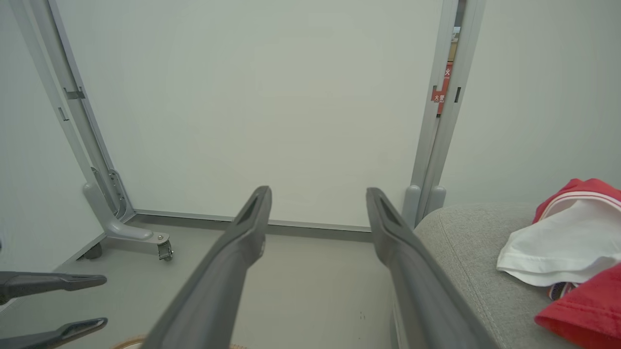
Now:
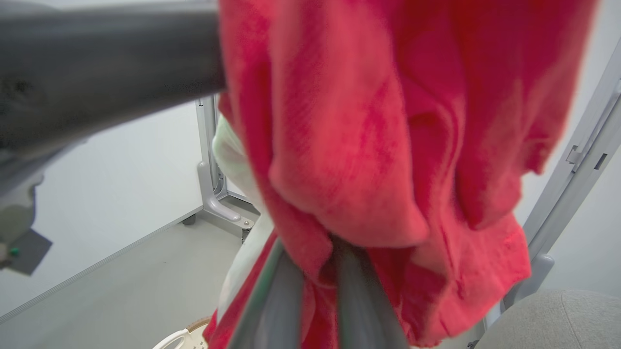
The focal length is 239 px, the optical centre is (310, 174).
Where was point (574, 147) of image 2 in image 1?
[434, 87]
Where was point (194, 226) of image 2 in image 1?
[101, 258]
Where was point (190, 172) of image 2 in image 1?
[77, 198]
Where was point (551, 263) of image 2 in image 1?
[444, 192]
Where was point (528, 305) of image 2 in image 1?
[417, 230]
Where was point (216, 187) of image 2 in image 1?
[119, 210]
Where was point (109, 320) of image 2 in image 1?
out of view
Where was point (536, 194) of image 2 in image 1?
[416, 135]
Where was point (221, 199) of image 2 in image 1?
[127, 221]
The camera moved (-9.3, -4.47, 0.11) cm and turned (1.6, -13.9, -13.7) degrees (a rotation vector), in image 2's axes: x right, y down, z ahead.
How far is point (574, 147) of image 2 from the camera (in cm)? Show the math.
Same point in image 1: (434, 87)
Lens distortion: too large to triangulate
Depth by eye ≈ 47.1 cm
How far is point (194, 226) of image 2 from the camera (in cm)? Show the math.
Same point in image 1: (101, 258)
Lens distortion: too large to triangulate
Depth by eye ≈ 89.6 cm
